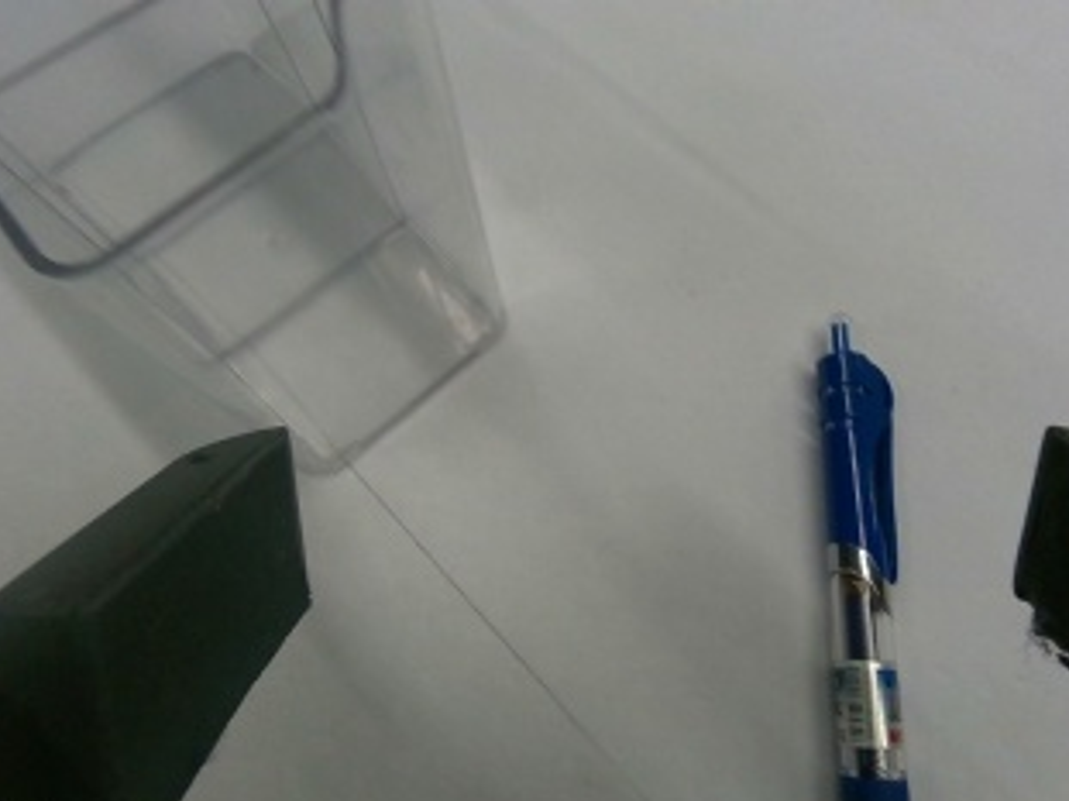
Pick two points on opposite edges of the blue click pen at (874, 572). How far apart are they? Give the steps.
Real size ~ 1.3 cm
Edges: (834, 574), (896, 571)
Size in the image = sqrt((896 - 834)**2 + (574 - 571)**2) = 62 px
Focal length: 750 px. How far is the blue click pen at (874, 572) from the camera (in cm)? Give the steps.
Distance = focal length * real size / size in the image = 750 * 1.3 / 62 = 15.7 cm
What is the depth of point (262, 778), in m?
0.147
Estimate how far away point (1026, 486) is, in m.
0.164
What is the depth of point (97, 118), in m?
0.211
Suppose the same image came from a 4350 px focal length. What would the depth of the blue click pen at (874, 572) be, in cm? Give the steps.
Distance = focal length * real size / size in the image = 4350 * 1.3 / 62 = 91.2 cm
